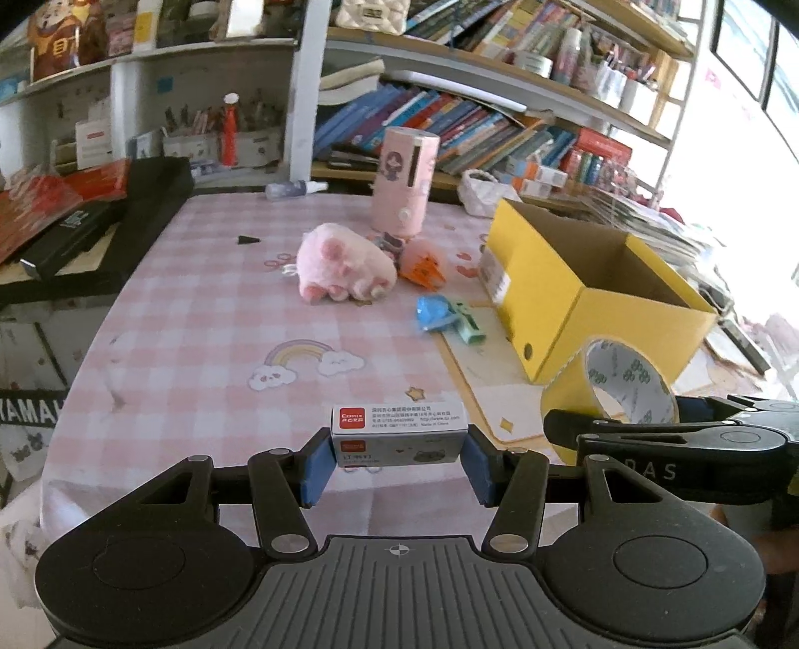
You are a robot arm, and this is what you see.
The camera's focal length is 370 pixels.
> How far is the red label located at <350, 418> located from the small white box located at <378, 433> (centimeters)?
1.2cm
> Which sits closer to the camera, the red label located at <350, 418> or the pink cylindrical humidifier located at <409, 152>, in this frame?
the red label
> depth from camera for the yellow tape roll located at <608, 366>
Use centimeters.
22.8cm
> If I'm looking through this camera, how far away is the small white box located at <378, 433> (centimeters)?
12.8cm
